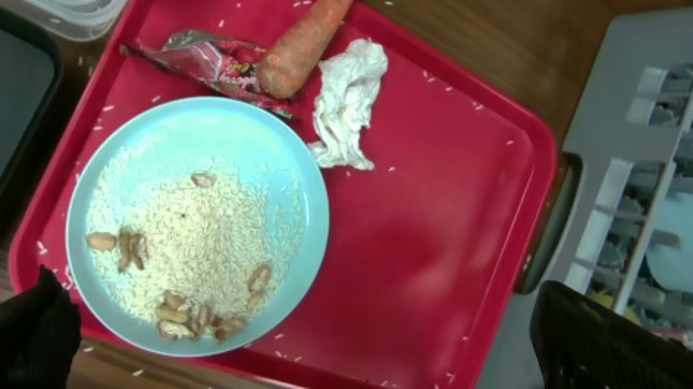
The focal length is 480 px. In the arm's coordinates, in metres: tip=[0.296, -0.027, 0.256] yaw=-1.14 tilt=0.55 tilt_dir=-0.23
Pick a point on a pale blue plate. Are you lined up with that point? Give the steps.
Pale blue plate: pixel (191, 128)
Going straight down, the gripper lands at: (173, 175)
Gap right in the image ≈ 0.012 m
Gap up in the image ≈ 0.034 m
Image right, in the arm's axes = (cos(yaw), sin(yaw)) = (cos(-1.14), sin(-1.14)) = (0.418, -0.909)
Image up, in the arm's axes = (-sin(yaw), cos(yaw)) = (0.909, 0.418)
Move = gap right * image right + gap up * image up = 0.012 * (0.418, -0.909) + 0.034 * (0.909, 0.418) = (0.036, 0.003) m
Target = tip + move = (0.296, -0.027) + (0.036, 0.003) = (0.332, -0.024) m
Length of the move = sqrt(0.036^2 + 0.003^2) = 0.036 m
Lined up (within 0.02 m)? 0.036 >= 0.02, so no
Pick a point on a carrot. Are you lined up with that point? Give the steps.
Carrot: pixel (292, 57)
Going straight down, the gripper lands at: (173, 175)
Gap right in the image ≈ 0.078 m
Gap up in the image ≈ 0.084 m
Image right, in the arm's axes = (cos(yaw), sin(yaw)) = (cos(-1.14), sin(-1.14)) = (0.418, -0.909)
Image up, in the arm's axes = (-sin(yaw), cos(yaw)) = (0.909, 0.418)
Move = gap right * image right + gap up * image up = 0.078 * (0.418, -0.909) + 0.084 * (0.909, 0.418) = (0.109, -0.036) m
Target = tip + move = (0.296, -0.027) + (0.109, -0.036) = (0.405, -0.063) m
Length of the move = sqrt(0.109^2 + (-0.036)^2) = 0.115 m
Lined up (within 0.02 m)? 0.115 >= 0.02, so no
